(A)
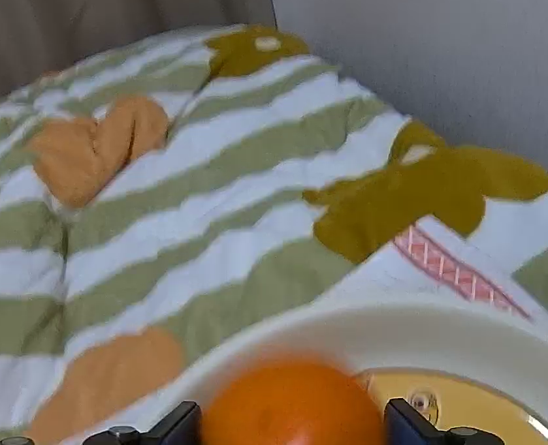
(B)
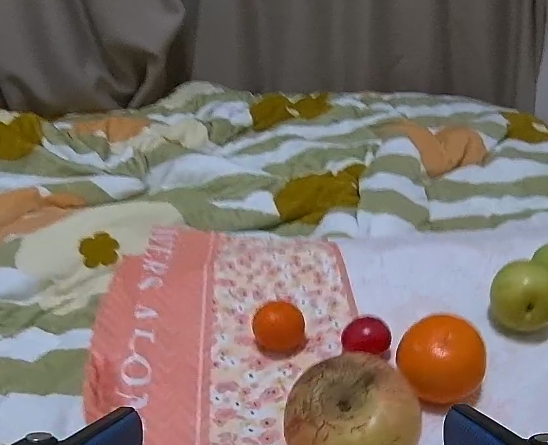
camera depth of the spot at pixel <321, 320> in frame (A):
18.1 cm
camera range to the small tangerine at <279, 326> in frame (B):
31.9 cm
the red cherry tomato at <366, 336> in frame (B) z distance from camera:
30.8 cm
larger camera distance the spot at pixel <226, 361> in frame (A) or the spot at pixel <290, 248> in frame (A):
The spot at pixel <290, 248> in frame (A)
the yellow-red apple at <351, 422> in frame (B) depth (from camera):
21.2 cm
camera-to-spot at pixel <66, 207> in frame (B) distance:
87.7 cm
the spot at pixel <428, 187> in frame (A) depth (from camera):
41.2 cm
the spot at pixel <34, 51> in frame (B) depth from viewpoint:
123.2 cm
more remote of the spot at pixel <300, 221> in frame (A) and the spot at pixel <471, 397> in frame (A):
The spot at pixel <300, 221> in frame (A)
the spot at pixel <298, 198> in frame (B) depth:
85.0 cm
